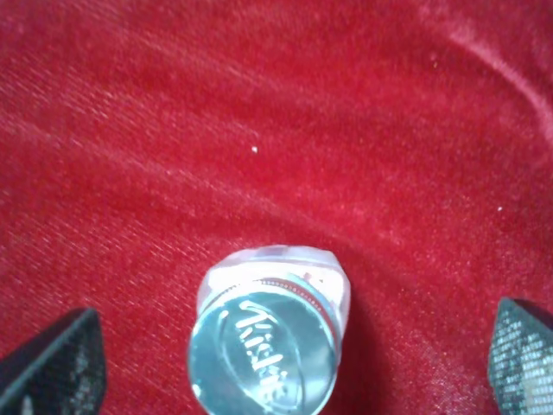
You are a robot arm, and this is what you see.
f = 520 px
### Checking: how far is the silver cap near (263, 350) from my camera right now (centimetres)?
approximately 10.5 cm

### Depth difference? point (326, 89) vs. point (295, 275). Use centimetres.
approximately 6.9 cm

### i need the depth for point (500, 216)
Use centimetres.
approximately 18.5 cm

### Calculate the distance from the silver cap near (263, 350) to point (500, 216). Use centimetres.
approximately 11.7 cm

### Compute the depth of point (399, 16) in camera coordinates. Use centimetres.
approximately 18.5 cm

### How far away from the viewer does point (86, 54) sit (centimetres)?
approximately 19.4 cm

